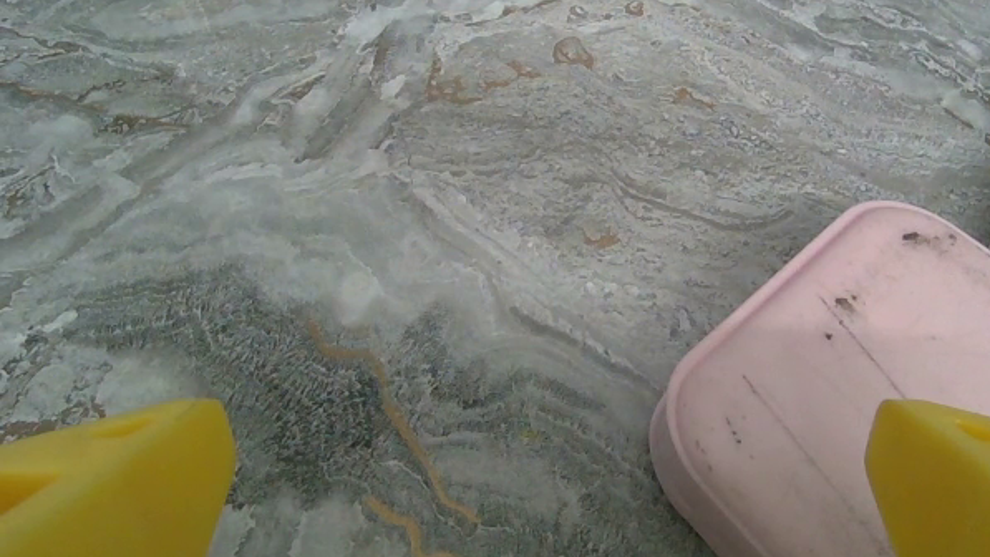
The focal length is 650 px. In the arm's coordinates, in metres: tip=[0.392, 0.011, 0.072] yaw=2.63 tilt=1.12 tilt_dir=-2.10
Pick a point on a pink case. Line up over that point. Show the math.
Pink case: pixel (831, 375)
Going straight down, the gripper lands at: (541, 525)
Error right in the image ≈ 0.055 m
Error up in the image ≈ 0.021 m
Image right, in the arm's axes = (cos(yaw), sin(yaw)) = (cos(2.63), sin(2.63)) = (-0.872, 0.490)
Image up, in the arm's axes = (-sin(yaw), cos(yaw)) = (-0.490, -0.872)
Move = error right × image right + error up × image up = 0.055 × (-0.872, 0.490) + 0.021 × (-0.490, -0.872) = (-0.058, 0.009) m
Goal = tip + move = (0.392, 0.011) + (-0.058, 0.009) = (0.334, 0.020) m
Length of the move = √((-0.058)² + 0.009²) = 0.059 m
Already lined up (within 0.02 m)? 0.059 ≥ 0.02, so no
